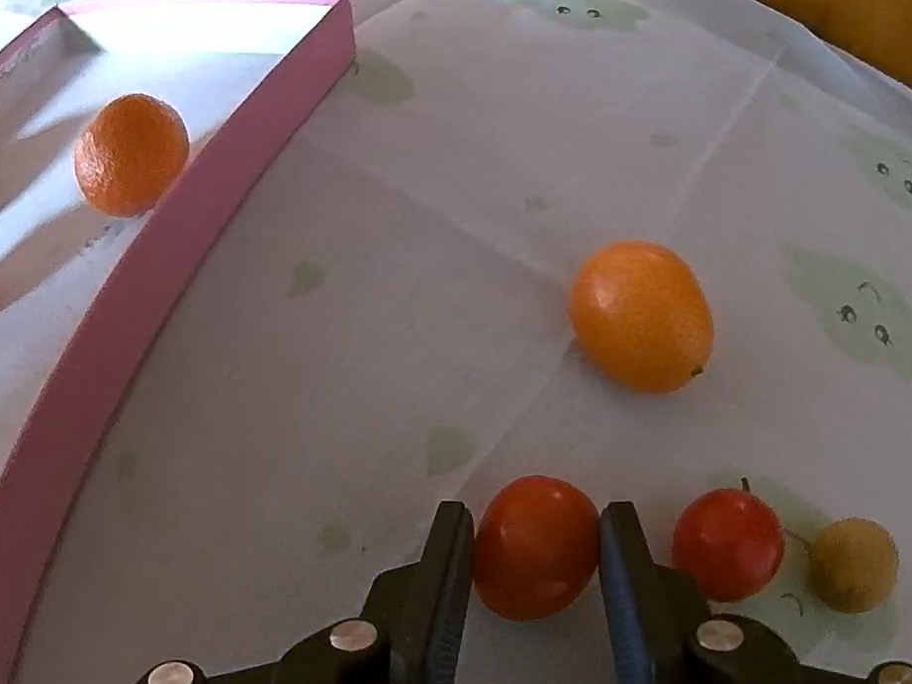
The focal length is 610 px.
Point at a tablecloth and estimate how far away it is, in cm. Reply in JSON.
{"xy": [844, 146], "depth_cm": 22.7}
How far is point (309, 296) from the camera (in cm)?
16.0
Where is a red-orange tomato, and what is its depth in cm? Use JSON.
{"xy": [535, 548], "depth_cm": 11.4}
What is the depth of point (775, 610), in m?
0.132
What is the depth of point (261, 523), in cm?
12.8
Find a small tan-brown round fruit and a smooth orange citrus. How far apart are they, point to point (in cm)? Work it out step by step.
Small tan-brown round fruit: pixel (855, 563), depth ≈ 12.3 cm
Smooth orange citrus: pixel (642, 316), depth ≈ 14.1 cm
Gap across the image ≈ 7.6 cm
Depth gap = 14.1 - 12.3 = 1.8 cm
Total distance = √(gap across the image² + depth gap²) = √(7.6² + 1.8²) = 7.8 cm
